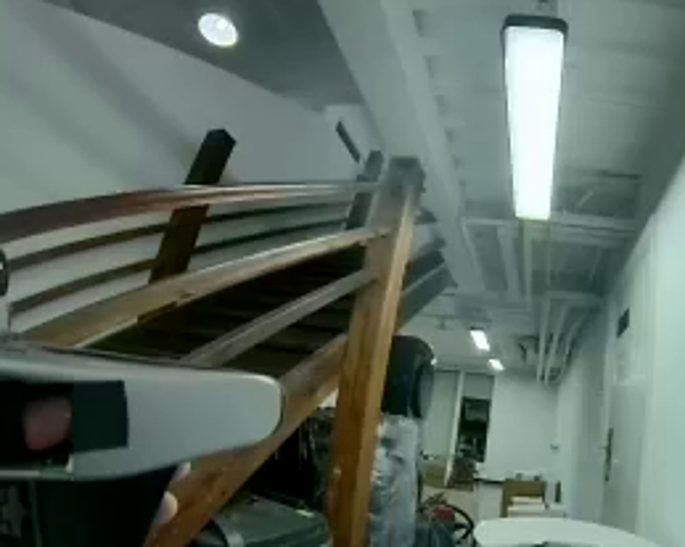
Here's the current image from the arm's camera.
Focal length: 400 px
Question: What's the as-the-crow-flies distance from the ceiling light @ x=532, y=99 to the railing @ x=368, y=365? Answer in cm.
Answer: 115.5

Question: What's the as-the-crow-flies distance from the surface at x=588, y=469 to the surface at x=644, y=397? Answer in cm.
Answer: 144.2

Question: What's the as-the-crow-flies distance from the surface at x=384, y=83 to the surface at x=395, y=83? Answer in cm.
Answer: 4.2

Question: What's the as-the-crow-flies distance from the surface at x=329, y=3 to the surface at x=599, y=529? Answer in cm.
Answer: 192.0

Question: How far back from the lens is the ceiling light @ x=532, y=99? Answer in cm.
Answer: 123.3

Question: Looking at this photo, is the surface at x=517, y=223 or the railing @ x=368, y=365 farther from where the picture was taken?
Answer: surface at x=517, y=223

